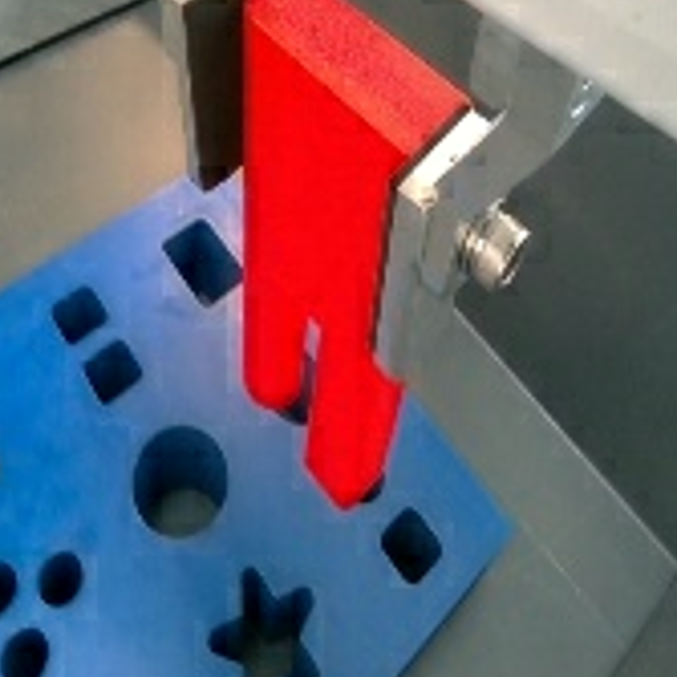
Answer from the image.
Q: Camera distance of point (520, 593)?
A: 33.5cm
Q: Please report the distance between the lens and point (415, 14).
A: 38.9cm
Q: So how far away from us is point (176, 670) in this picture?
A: 24.1cm
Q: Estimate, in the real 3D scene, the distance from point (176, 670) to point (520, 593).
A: 18.4cm
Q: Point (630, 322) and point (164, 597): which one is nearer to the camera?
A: Point (164, 597)
